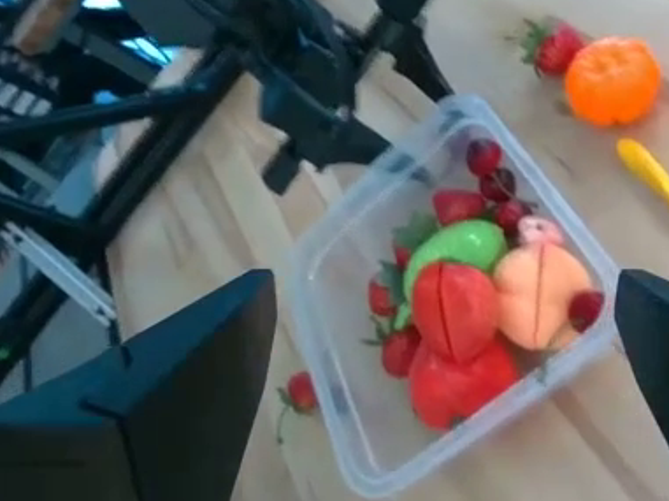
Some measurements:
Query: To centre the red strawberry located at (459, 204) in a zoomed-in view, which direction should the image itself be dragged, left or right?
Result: Left.
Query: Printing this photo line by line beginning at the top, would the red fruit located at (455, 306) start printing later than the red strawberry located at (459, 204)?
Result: Yes.
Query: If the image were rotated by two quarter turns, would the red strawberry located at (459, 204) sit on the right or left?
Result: Left.
